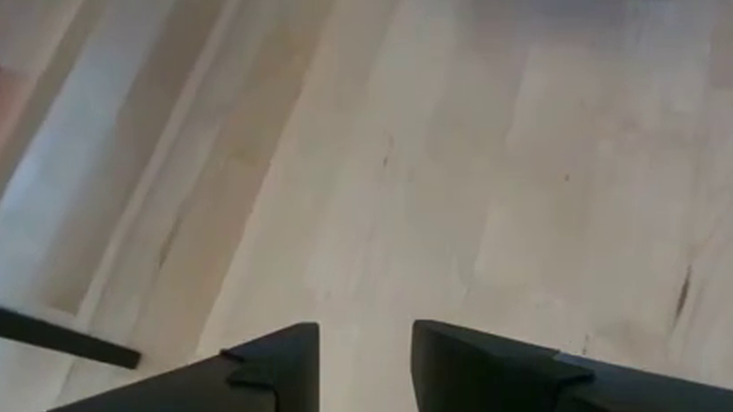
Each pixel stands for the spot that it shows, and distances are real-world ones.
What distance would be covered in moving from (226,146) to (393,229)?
0.13 metres

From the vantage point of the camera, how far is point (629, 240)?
0.31 m

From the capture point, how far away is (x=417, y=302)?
1.000 ft

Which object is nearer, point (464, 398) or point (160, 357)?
point (464, 398)

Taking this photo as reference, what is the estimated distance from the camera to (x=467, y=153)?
13.67 inches

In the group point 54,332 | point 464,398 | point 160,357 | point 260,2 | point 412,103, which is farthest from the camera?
point 260,2

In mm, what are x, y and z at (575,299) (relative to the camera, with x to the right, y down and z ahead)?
(103, 47, 294)

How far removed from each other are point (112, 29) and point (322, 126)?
8.67 inches

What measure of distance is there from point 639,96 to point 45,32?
1.029 feet

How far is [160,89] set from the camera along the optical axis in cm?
41.9

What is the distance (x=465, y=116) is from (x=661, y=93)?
0.11 m

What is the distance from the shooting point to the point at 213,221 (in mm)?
352

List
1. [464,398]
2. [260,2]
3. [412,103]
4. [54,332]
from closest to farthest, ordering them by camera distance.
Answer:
[464,398] → [54,332] → [412,103] → [260,2]

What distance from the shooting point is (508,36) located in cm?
38.7

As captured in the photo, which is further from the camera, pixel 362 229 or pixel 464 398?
pixel 362 229

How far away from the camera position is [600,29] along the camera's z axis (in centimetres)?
37.8

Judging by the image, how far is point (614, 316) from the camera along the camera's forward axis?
287 mm

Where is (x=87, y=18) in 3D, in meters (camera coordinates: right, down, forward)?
(-0.127, -0.085, 0.256)

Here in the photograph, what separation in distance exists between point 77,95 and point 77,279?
16.4 centimetres

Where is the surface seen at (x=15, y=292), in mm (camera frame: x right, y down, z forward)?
(-229, 55, 348)

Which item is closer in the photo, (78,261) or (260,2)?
(78,261)

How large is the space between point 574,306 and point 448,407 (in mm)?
226

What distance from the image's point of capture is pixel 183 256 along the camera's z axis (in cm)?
34.2
